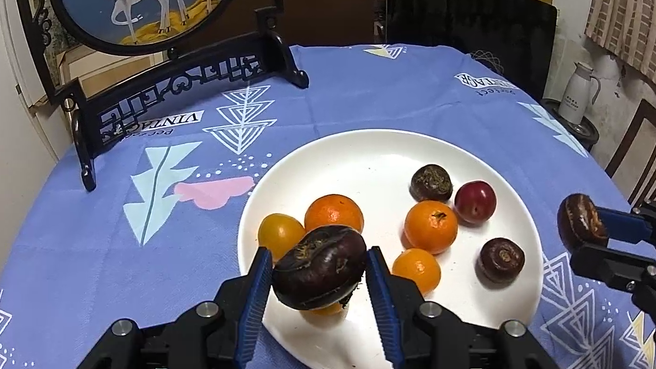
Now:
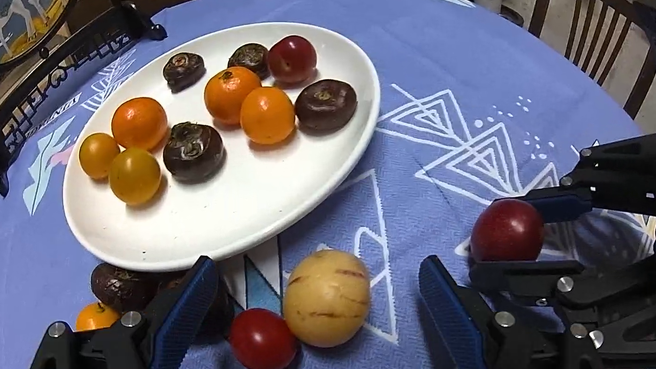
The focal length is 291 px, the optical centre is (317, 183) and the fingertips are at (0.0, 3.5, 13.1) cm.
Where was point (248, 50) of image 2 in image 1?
[438, 175]
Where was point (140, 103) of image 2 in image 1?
[345, 206]
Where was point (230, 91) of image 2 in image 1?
[440, 229]
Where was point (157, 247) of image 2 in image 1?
[360, 359]
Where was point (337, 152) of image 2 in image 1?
[504, 305]
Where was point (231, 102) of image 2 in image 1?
[438, 239]
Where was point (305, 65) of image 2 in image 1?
[487, 214]
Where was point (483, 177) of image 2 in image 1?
[575, 333]
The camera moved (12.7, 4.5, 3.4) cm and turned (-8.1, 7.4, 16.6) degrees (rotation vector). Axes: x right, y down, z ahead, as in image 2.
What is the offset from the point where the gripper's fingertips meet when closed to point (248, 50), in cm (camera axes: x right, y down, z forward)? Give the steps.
Match in image 1: (438, 175)
Lens distortion: too large to triangulate
Depth ≈ 23.1 cm
Right of the camera ≈ -6.1 cm
Down from the camera ≈ -11.6 cm
Offset = (right, down, depth) - fingertips = (-6.1, -11.6, 23.1) - (0.0, 3.5, 13.1) = (-6.1, -15.1, 10.0) cm
Between the fingers? no
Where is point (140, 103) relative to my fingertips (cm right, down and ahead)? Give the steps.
Match in image 1: (345, 206)
Lens distortion: too large to triangulate
Depth ≈ 18.3 cm
Right of the camera ≈ -13.4 cm
Down from the camera ≈ -6.0 cm
Offset = (right, down, depth) - fingertips = (-13.4, -6.0, 18.3) - (0.0, 3.5, 13.1) = (-13.4, -9.5, 5.2) cm
Between the fingers? no
